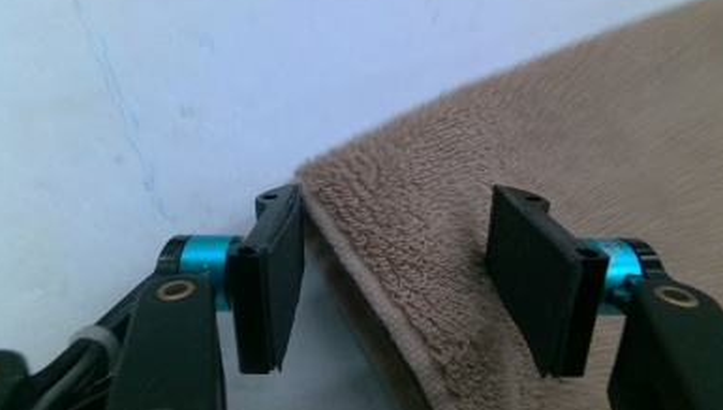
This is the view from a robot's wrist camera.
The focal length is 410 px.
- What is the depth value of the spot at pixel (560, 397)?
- ~9.2 cm
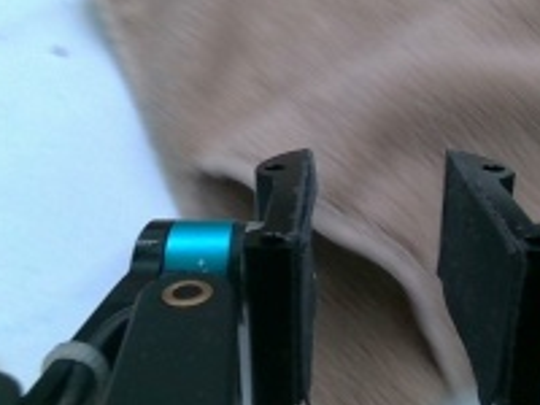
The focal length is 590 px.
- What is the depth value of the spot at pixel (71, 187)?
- ~23.0 cm
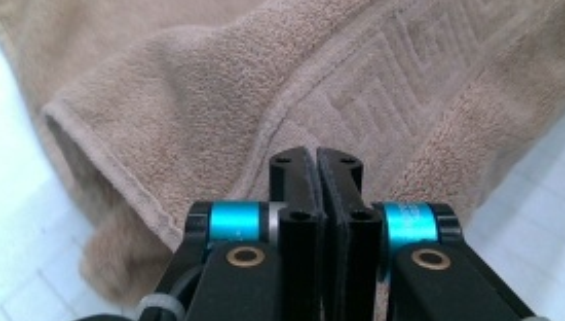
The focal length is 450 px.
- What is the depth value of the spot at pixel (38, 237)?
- ~20.3 cm
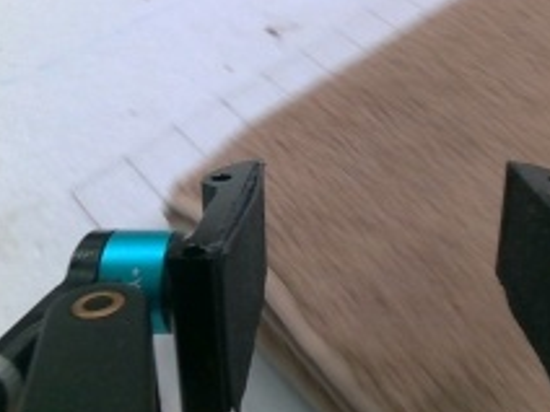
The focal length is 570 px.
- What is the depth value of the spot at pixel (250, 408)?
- ~14.1 cm
